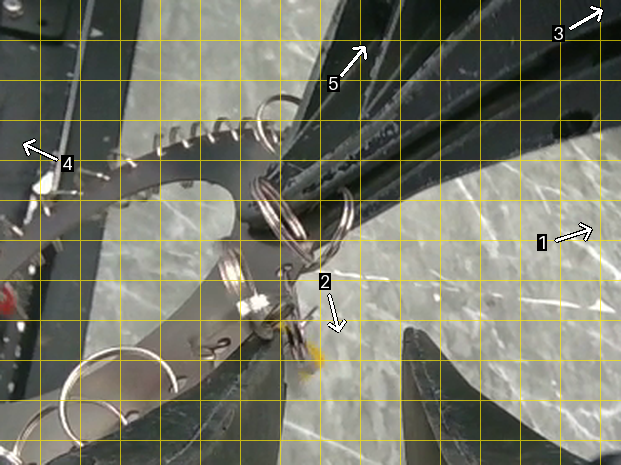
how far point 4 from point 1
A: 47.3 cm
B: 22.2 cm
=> A
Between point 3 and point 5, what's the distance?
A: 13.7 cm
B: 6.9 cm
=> B
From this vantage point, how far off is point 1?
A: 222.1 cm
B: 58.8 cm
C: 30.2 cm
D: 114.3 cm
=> B
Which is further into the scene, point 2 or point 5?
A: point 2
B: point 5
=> A
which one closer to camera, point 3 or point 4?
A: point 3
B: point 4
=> A
